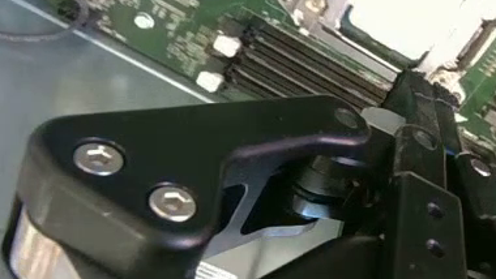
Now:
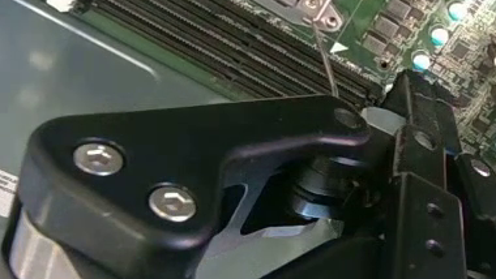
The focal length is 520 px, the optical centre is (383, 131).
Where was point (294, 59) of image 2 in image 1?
hidden
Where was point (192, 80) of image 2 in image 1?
hidden
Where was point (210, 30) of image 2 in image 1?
hidden
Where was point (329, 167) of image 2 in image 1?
on the gripper
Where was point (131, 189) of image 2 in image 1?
on the gripper
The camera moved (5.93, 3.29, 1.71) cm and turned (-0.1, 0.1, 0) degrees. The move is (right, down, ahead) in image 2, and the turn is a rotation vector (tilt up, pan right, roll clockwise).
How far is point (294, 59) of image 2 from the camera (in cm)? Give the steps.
Match in image 1: hidden, so can't triangulate
Depth by eye ≈ 25.1 cm
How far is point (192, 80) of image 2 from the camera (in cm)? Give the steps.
Match in image 1: hidden, so can't triangulate
Depth by eye ≈ 25.7 cm
